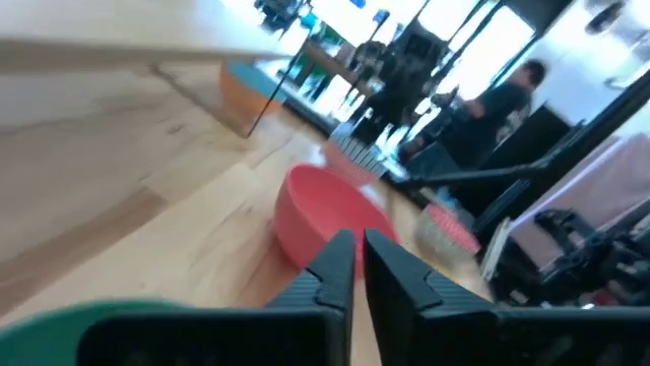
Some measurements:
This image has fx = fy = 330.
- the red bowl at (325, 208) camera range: 16.6 inches
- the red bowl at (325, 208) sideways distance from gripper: left by 0.6 inches
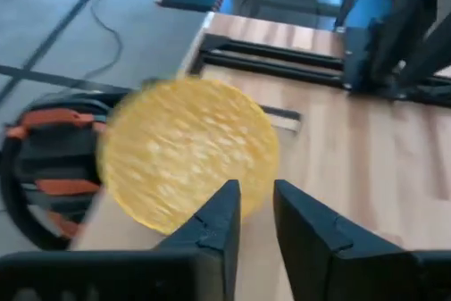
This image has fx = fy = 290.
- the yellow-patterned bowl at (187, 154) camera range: 8.4 inches
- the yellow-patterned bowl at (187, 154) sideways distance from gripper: left by 1.6 inches
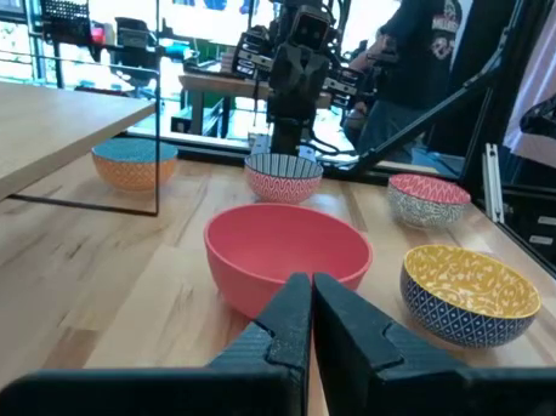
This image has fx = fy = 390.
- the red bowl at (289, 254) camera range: 16.6 inches
